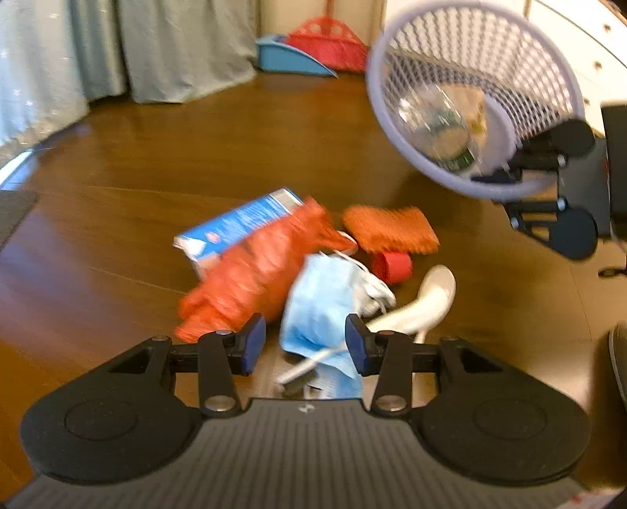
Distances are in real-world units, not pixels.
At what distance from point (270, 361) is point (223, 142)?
1.249ft

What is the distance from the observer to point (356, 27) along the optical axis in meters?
0.73

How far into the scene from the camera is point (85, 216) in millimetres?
343

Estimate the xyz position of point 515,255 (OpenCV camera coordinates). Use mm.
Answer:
(276, -1, 327)

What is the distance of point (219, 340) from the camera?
9.5 centimetres

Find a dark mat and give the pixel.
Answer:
(12, 211)

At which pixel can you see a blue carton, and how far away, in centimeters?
[238,223], 26.4 centimeters

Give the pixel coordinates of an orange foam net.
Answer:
(388, 229)

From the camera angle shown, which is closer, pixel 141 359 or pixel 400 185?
pixel 141 359

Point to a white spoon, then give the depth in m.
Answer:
[426, 302], 0.256 m

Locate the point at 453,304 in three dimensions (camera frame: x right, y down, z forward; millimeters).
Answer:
(150, 49, 280)

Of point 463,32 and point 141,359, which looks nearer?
point 141,359

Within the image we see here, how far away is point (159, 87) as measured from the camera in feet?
1.91

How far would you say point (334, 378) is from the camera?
0.703 ft

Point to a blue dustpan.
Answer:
(290, 58)

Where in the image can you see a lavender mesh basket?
(376,98)

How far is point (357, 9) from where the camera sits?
2.248 ft

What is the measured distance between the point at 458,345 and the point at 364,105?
63.4 cm

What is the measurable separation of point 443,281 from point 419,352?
0.709 ft

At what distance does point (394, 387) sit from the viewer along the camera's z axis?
0.225 feet

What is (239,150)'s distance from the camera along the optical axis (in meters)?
0.45

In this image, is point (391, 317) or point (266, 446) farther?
point (391, 317)

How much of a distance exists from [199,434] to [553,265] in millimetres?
462
